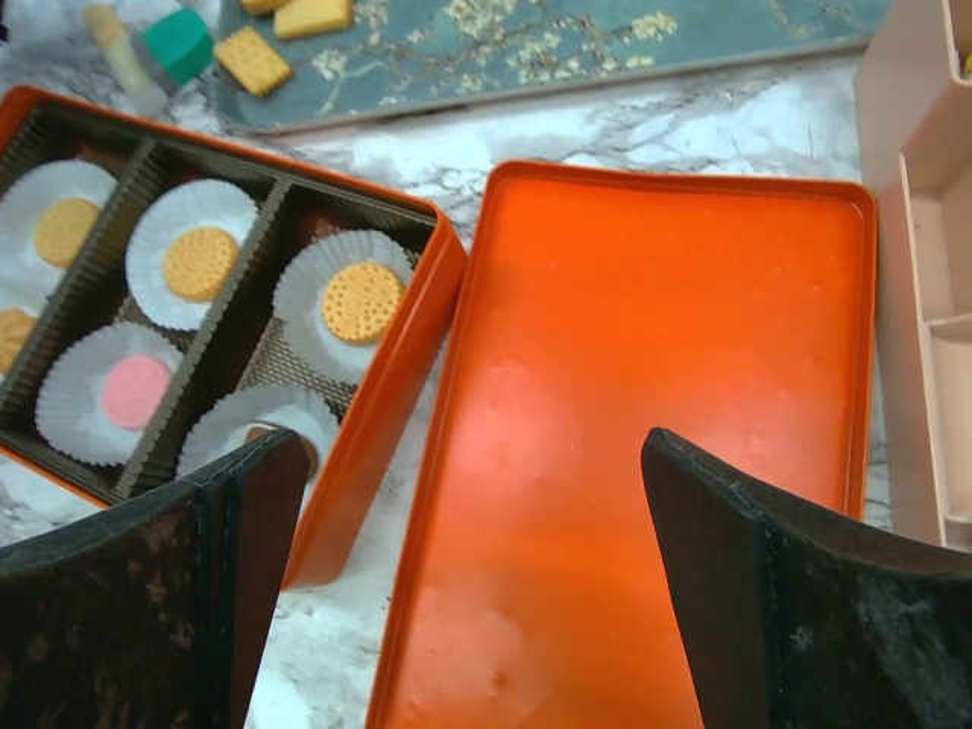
With image x growing to the right, if the target is the orange lid and the gripper is at the pink round, is the error (target x minus gripper x) negative or positive?

positive

Quick one: tapping the orange lid to move it farther from the pink round. left or right side, as seen in the image?

left

If a spotlight crossed the photo starting at the right edge, would it light the white paper cup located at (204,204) after or before lighting the centre?

after

